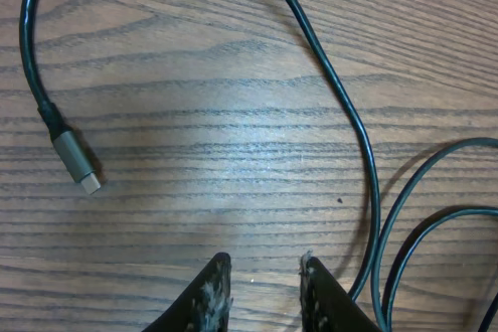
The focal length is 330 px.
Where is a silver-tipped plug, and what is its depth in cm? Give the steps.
Position in the image: (69, 149)
Opposite edges: (60, 133), (94, 192)
Span in pixels = sqrt((94 - 60)^2 + (192 - 133)^2) = 68 px
Actual span ≈ 2.8 cm
Distance from the camera = focal length * actual span / span in pixels = 330 * 2.8 / 68 = 13.6 cm
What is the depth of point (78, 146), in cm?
14.0
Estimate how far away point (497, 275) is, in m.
0.210
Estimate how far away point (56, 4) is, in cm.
14.6
